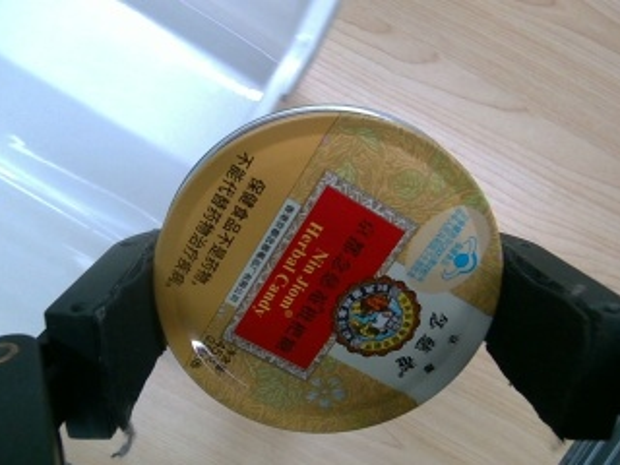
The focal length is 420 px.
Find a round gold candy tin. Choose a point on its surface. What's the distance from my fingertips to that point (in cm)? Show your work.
Where the fingertips would meet: at (319, 264), depth ~ 11.2 cm
Round gold candy tin: at (328, 283), depth ~ 7.3 cm
Ahead = object depth - fingertip depth = 7.3 - 11.2 = -3.9 cm
Right of the fingertips ~ -0.2 cm
Down from the fingertips ~ 0.0 cm
Total distance = sqrt(ahead**2 + right**2 + down**2) = sqrt((-3.9)**2 + (-0.2)**2 + 0.0**2) = 3.9 cm
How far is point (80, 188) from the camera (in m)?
0.261
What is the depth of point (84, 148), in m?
0.258
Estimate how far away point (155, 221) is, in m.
0.264
